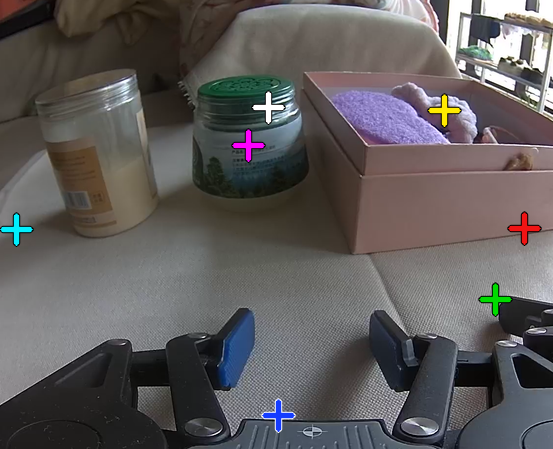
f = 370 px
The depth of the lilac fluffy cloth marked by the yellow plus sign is 26.8 centimetres.
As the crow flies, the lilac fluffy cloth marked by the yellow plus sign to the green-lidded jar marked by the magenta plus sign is 16.7 centimetres.
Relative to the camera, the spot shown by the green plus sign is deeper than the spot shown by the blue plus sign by 4.1 centimetres.
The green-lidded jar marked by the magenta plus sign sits 22.2 centimetres from the camera.
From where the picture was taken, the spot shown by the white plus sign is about 22.0 centimetres away.
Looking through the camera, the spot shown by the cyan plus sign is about 25.2 centimetres away.
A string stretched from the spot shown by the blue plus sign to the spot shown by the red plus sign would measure 20.5 centimetres.
